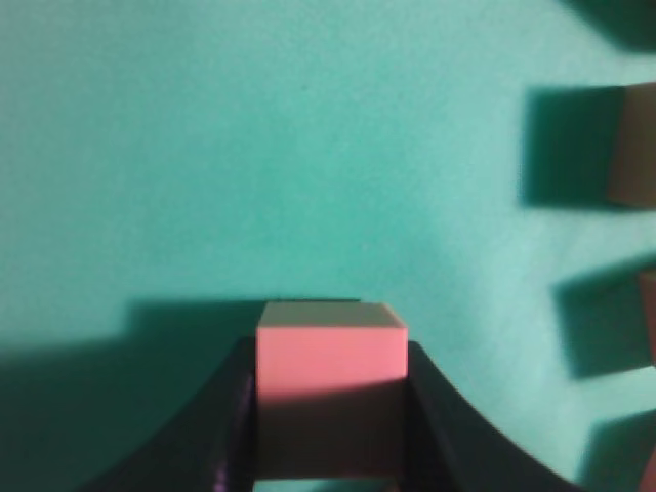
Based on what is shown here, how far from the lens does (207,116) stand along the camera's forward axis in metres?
0.122

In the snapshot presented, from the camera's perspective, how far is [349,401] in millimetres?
100

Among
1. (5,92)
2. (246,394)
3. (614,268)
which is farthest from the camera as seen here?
(614,268)

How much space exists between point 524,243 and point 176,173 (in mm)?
93

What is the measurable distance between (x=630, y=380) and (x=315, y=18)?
135 millimetres

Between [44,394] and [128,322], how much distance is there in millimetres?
28

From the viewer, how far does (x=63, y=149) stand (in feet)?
0.393

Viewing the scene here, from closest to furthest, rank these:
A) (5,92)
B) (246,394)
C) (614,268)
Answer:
(246,394), (5,92), (614,268)

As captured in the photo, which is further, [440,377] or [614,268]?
[614,268]

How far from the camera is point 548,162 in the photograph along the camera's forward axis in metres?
0.133

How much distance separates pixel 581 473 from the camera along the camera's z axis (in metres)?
0.151

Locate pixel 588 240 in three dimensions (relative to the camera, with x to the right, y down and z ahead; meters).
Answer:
(0.071, 0.003, 0.139)

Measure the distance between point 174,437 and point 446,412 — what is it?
44 mm

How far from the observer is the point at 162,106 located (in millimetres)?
121

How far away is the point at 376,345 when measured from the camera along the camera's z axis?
100mm

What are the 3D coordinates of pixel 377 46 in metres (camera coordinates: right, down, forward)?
(0.012, -0.044, 0.124)

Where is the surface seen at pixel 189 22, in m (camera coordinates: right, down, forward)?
(-0.033, -0.048, 0.119)

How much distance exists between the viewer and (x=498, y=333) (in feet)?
0.461

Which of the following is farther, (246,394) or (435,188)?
(435,188)

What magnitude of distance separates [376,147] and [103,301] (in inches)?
3.10

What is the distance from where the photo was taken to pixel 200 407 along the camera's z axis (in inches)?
3.36

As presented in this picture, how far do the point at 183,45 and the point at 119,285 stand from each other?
6.1 cm

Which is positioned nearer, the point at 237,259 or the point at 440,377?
the point at 440,377
